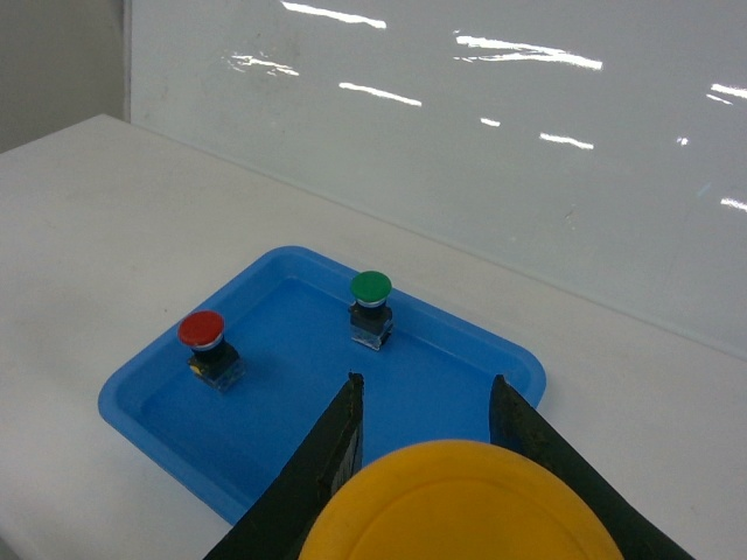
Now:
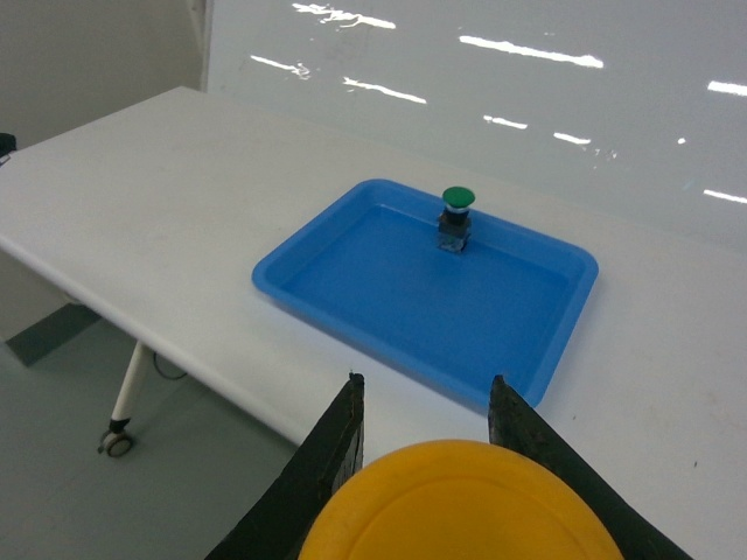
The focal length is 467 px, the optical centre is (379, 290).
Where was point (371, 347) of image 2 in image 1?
[227, 517]
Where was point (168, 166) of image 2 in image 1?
[57, 220]
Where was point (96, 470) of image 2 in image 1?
hidden
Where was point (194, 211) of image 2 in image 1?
[70, 285]
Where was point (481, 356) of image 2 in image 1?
hidden
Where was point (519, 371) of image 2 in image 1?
hidden
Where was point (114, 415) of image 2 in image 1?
hidden
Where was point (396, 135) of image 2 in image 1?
[329, 180]
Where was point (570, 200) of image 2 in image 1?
[526, 266]
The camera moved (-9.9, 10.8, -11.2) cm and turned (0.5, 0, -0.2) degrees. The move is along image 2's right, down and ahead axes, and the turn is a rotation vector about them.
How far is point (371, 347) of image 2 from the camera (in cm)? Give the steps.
In image 1: (227, 517)
Lens distortion: small
Corrected for the turn = (227, 517) rotated by (-0.5, 0, 0.2) degrees = (226, 522)
Parallax in y = 522 - 347 = 175 px
Pixels from centre = 522 - 290 = 232 px
Depth = (focal length × move down - pixels from centre × move ahead) / parallax = (467 × 10.8 - 232 × (-11.2)) / 175 = (5043.6 - (-2598.4)) / 175 = 7642 / 175 = 43.7 cm
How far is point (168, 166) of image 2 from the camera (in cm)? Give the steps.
In image 1: (57, 220)
Lens distortion: small
Corrected for the turn = (57, 220) rotated by (-0.5, 0, 0.2) degrees = (58, 223)
Parallax in x = 58 - 168 = -110 px
Pixels from centre = 58 - 379 = -321 px
Depth = (focal length × move right - pixels from centre × move ahead) / parallax = (467 × (-9.9) - (-321) × (-11.2)) / (-110) = (-4623.3 - 3595.2) / (-110) = -8218.5 / (-110) = 74.7 cm
